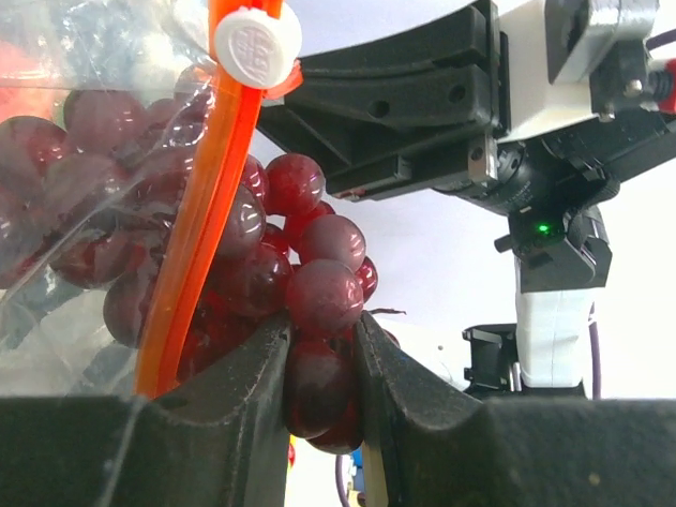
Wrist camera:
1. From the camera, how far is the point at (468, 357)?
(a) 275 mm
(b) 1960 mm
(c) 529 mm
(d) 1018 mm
(c)
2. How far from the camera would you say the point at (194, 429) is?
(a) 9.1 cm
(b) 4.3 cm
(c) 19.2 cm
(b)
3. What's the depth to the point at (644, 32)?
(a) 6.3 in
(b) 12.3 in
(a)
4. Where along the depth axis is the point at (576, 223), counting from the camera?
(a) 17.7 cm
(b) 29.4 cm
(b)
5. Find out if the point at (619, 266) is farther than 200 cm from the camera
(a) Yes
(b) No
(b)
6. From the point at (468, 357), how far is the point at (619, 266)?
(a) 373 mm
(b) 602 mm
(a)
